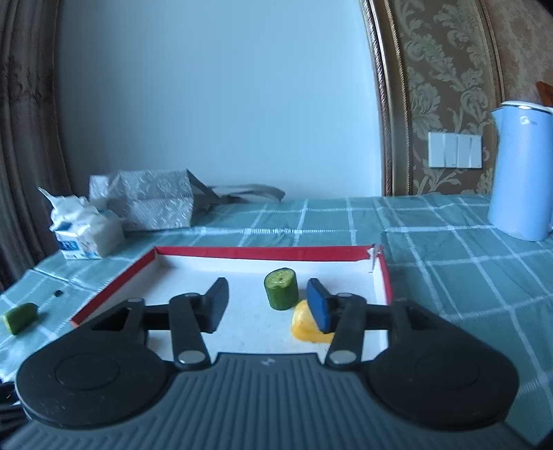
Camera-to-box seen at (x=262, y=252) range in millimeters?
325 mm
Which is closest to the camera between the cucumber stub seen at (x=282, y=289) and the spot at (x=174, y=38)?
The cucumber stub seen at (x=282, y=289)
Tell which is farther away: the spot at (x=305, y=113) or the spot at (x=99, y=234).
The spot at (x=305, y=113)
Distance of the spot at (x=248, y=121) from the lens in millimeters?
692 mm
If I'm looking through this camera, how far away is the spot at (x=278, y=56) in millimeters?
601 mm
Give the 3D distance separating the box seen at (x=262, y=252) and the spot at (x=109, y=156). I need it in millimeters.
843 mm
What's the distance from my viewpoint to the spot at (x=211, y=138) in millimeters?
733 mm
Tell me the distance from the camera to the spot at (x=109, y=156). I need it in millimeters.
839 mm
